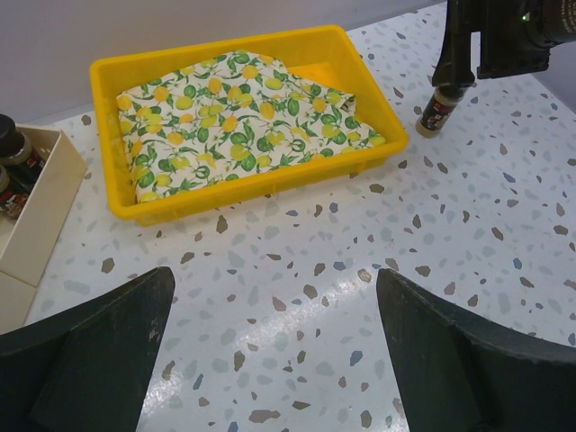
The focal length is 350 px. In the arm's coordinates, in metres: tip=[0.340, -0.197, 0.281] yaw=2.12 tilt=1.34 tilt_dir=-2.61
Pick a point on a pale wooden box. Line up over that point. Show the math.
Pale wooden box: at (29, 238)
Where the gripper would land: (266, 356)
Gap right in the image ≈ -0.252 m
Gap up in the image ≈ 0.107 m
Image right, in the arm's axes = (cos(yaw), sin(yaw)) = (cos(2.12), sin(2.12)) = (-0.522, 0.853)
Image up, in the arm's axes = (-sin(yaw), cos(yaw)) = (-0.853, -0.522)
Move = gap right × image right + gap up × image up = -0.252 × (-0.522, 0.853) + 0.107 × (-0.853, -0.522) = (0.040, -0.271) m
New position = tip + move = (0.340, -0.197) + (0.040, -0.271) = (0.380, -0.468) m
Length of the move = √(0.040² + (-0.271)²) = 0.274 m
Lined up before the move (within 0.02 m)? 0.274 ≥ 0.02, so no
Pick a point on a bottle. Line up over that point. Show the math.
Bottle: at (22, 162)
Where the gripper would land: (266, 356)
Gap right in the image ≈ -0.274 m
Gap up in the image ≈ 0.189 m
Image right, in the arm's axes = (cos(yaw), sin(yaw)) = (cos(2.12), sin(2.12)) = (-0.522, 0.853)
Image up, in the arm's axes = (-sin(yaw), cos(yaw)) = (-0.853, -0.522)
Move = gap right × image right + gap up × image up = -0.274 × (-0.522, 0.853) + 0.189 × (-0.853, -0.522) = (-0.018, -0.332) m
New position = tip + move = (0.340, -0.197) + (-0.018, -0.332) = (0.322, -0.529) m
Length of the move = √((-0.018)² + (-0.332)²) = 0.332 m
Lined up before the move (within 0.02 m)? 0.332 ≥ 0.02, so no
